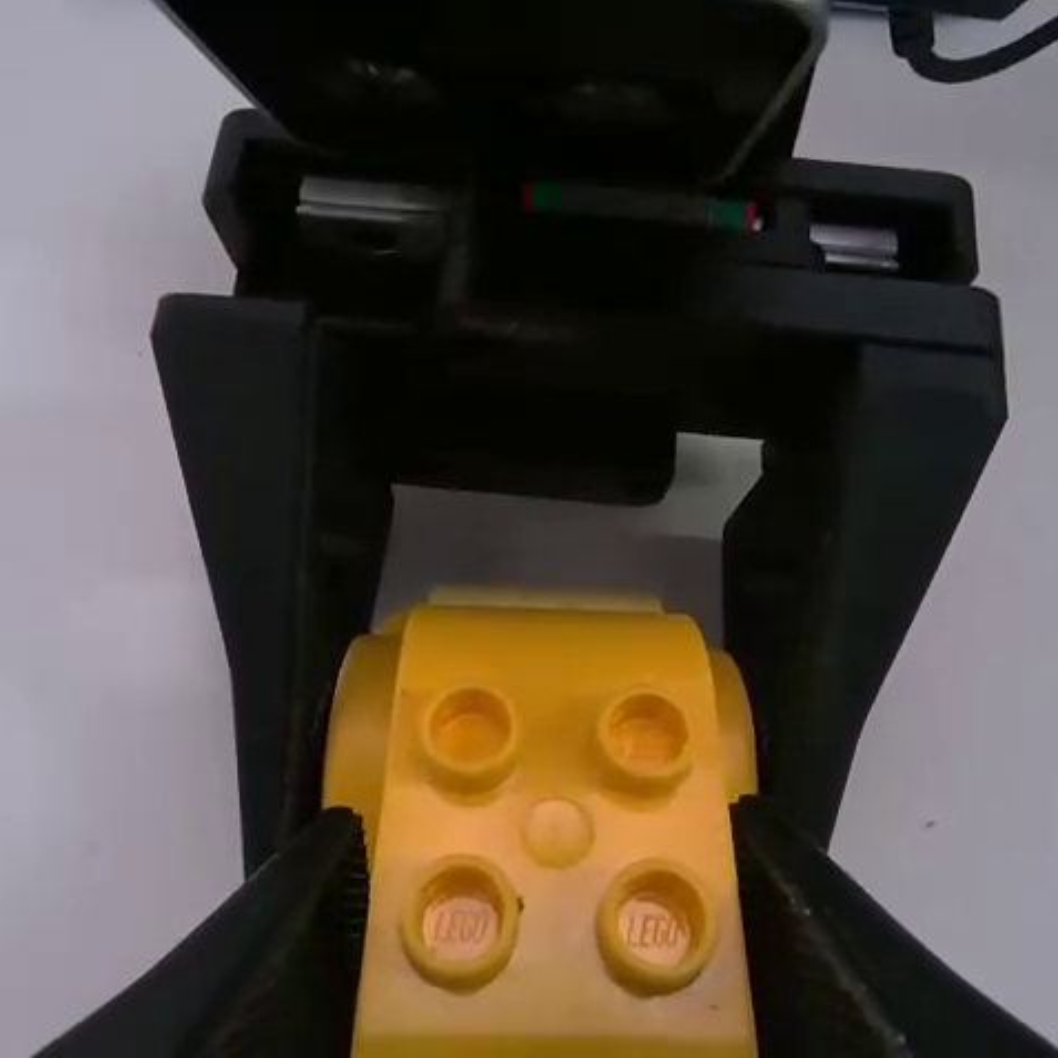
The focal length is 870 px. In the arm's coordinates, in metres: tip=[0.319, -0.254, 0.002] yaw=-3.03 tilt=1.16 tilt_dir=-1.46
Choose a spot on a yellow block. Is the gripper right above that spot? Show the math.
Yellow block: pixel (537, 764)
Going straight down, the gripper lands at: (549, 848)
Gap right in the picture ~ -0.002 m
Gap up in the picture ~ 0.003 m
Picture right, in the arm's axes = (cos(yaw), sin(yaw)) = (cos(-3.03), sin(-3.03)) = (-0.994, -0.111)
Picture up, in the arm's axes = (-sin(yaw), cos(yaw)) = (0.111, -0.994)
Move = gap right * picture right + gap up * picture up = -0.002 * (-0.994, -0.111) + 0.003 * (0.111, -0.994) = (0.002, -0.003) m
Goal = tip + move = (0.319, -0.254) + (0.002, -0.003) = (0.321, -0.257) m
Length of the move = sqrt(0.002**2 + (-0.003)**2) = 0.004 m
Lined up (within 0.02 m)? 0.004 < 0.02, so yes
